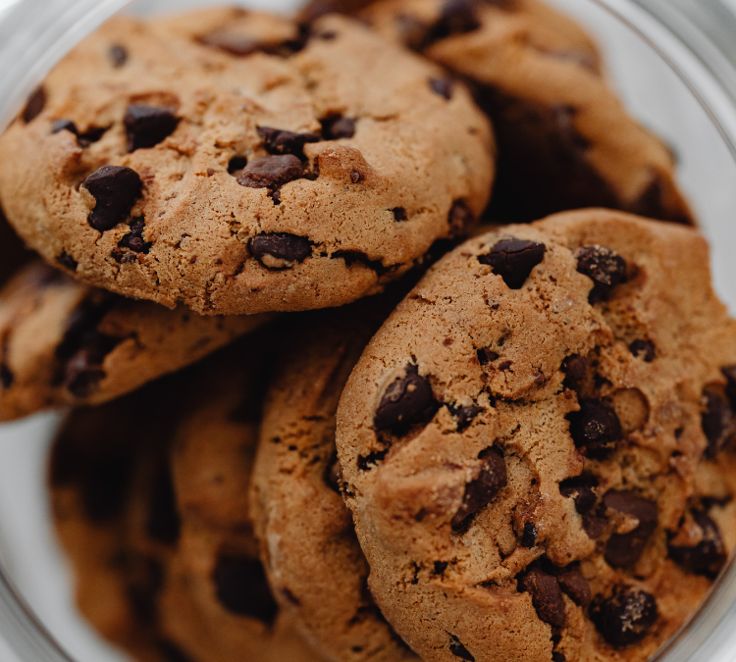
Along the camera's viewing axis, the chocolate chip at x=482, y=486 is 11 cm out.
At its longest, the chocolate chip at x=482, y=486 measures roughly 1 cm.
